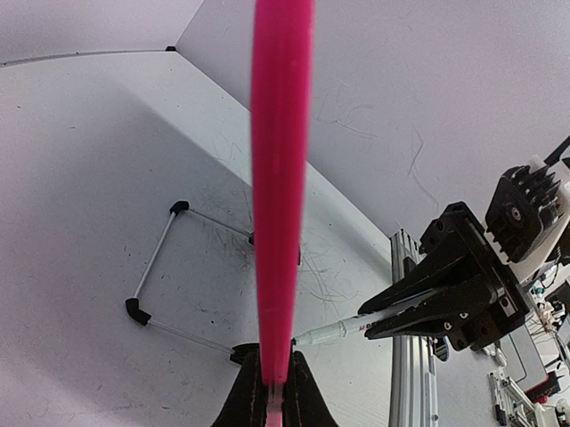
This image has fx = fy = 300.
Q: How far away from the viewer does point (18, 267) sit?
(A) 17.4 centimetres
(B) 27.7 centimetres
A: (A) 17.4 centimetres
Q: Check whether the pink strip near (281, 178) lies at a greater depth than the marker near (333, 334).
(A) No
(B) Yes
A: (A) No
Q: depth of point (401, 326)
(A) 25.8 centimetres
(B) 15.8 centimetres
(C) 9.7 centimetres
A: (B) 15.8 centimetres
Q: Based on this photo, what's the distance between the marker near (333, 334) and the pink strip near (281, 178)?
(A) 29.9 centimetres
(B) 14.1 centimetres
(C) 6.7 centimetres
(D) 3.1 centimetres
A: (B) 14.1 centimetres
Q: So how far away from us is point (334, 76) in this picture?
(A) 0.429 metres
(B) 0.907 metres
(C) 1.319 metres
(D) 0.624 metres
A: (D) 0.624 metres
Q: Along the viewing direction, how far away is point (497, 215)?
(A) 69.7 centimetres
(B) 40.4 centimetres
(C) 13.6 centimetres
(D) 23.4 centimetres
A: (C) 13.6 centimetres
